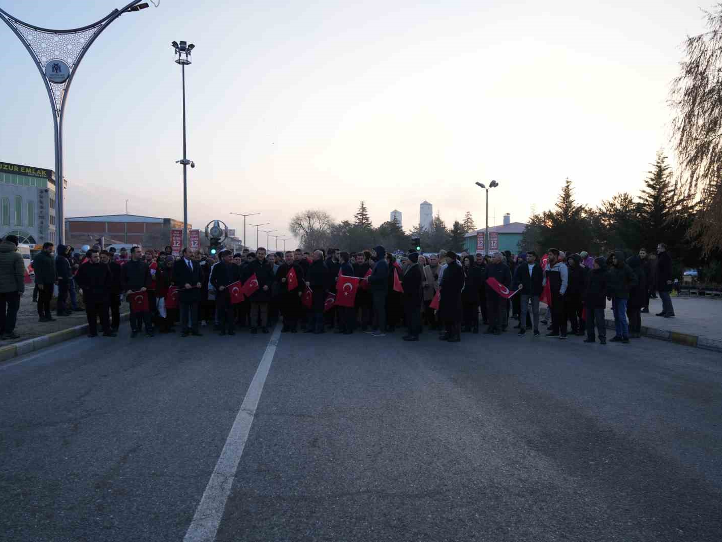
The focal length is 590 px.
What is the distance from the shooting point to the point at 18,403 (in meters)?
6.97

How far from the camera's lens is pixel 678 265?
3377 cm

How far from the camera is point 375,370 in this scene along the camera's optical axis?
9.01 metres

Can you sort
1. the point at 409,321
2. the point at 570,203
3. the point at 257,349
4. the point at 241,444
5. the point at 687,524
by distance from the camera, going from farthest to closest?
the point at 570,203, the point at 409,321, the point at 257,349, the point at 241,444, the point at 687,524

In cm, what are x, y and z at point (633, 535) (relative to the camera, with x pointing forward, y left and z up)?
(358, -165, -161)

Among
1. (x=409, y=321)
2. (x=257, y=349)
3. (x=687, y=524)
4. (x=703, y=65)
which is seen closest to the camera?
(x=687, y=524)

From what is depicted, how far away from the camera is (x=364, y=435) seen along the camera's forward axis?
18.3 feet

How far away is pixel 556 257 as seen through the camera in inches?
549

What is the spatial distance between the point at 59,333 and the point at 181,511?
1011 cm

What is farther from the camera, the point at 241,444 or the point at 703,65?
the point at 703,65

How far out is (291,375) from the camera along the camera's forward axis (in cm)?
847

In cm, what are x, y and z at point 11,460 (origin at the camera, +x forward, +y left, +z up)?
(491, 289, -157)

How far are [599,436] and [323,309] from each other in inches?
363

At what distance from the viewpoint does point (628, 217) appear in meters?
40.0

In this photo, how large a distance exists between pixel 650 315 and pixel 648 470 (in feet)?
48.0

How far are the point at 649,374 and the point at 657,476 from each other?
495 centimetres

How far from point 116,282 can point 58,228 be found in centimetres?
507

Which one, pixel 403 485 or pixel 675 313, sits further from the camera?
pixel 675 313

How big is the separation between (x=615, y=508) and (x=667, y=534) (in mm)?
405

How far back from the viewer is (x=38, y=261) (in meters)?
14.2

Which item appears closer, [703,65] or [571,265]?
[571,265]

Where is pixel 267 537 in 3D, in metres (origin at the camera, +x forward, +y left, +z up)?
(3.51, 0.56, -1.58)

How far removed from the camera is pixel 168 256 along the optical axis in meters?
14.5
